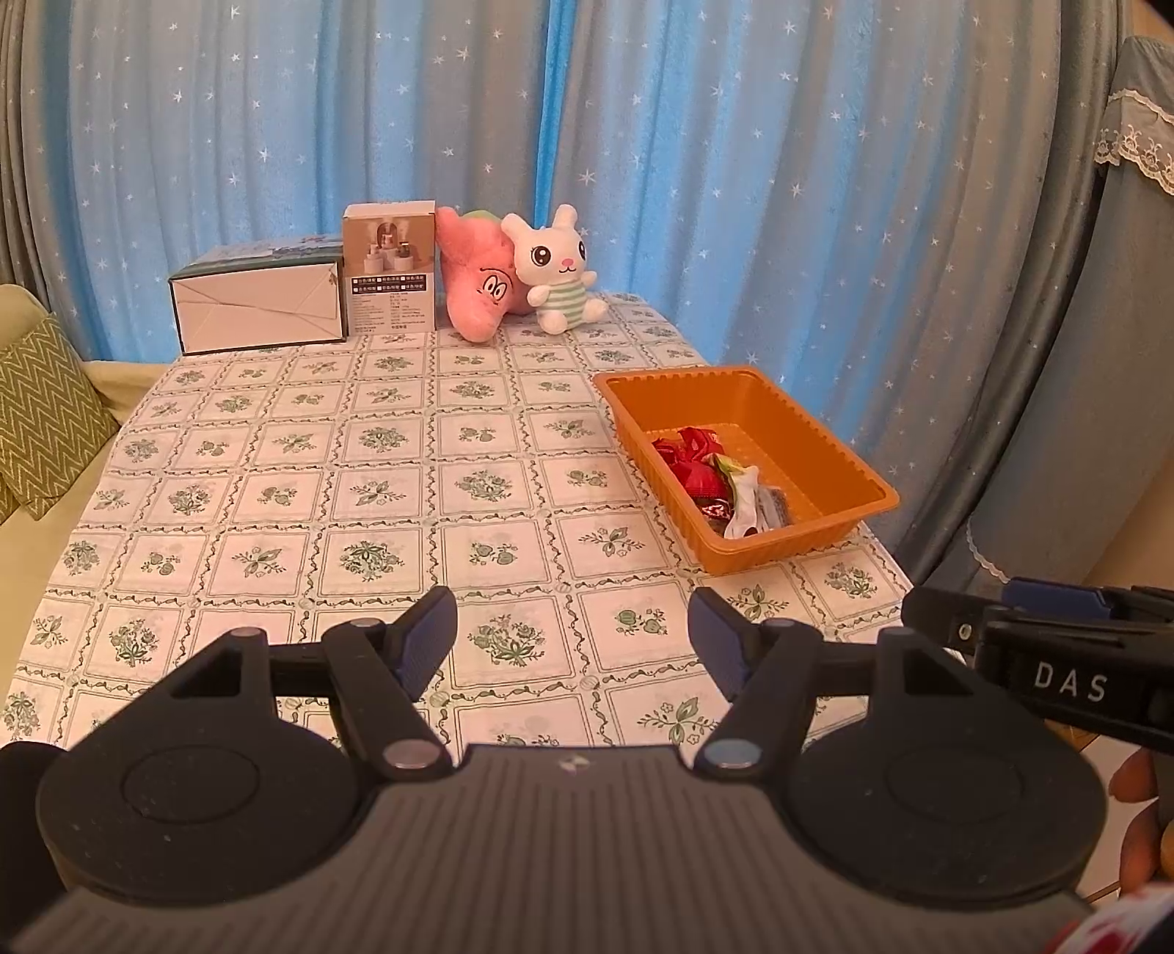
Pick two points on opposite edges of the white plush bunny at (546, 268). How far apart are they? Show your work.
Actual size: about 10.3 cm
Edges: (519, 278), (585, 256)
Size in the image = sqrt((585 - 519)^2 + (278 - 256)^2) = 70 px
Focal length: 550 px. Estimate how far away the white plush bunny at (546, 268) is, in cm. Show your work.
Depth = focal length * actual size / size in the image = 550 * 10.3 / 70 = 80.9 cm
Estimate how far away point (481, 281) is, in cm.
76.7
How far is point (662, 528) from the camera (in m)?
0.49
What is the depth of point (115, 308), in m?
1.02
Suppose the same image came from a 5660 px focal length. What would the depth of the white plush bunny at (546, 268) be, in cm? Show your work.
Depth = focal length * actual size / size in the image = 5660 * 10.3 / 70 = 832.8 cm
